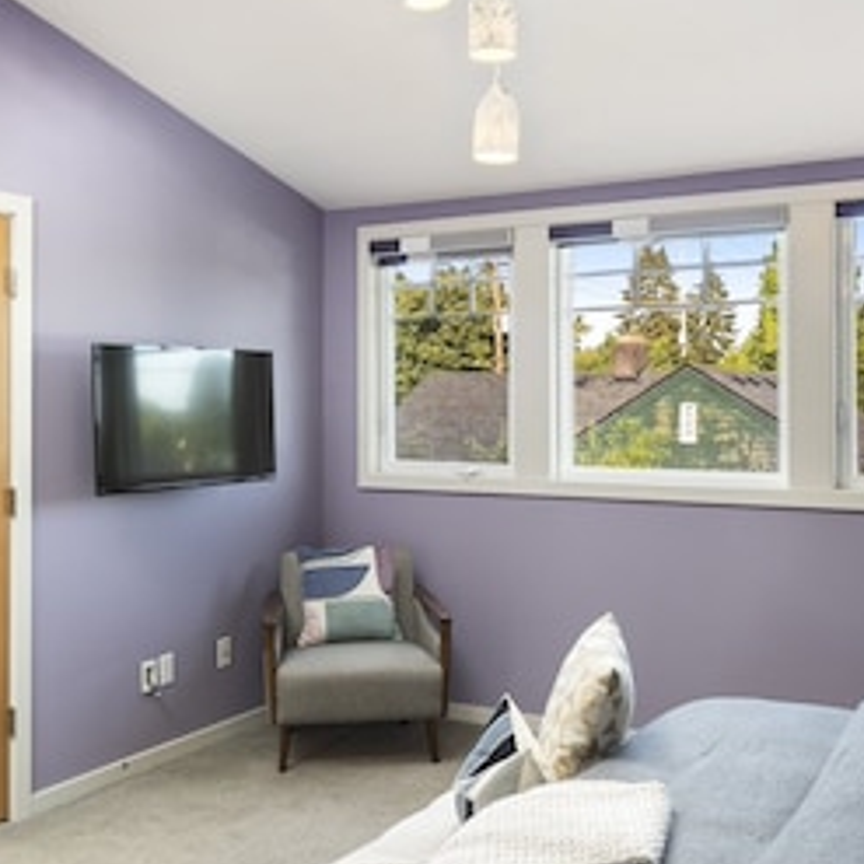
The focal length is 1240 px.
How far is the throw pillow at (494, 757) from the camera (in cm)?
258.5
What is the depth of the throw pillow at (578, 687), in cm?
273.0
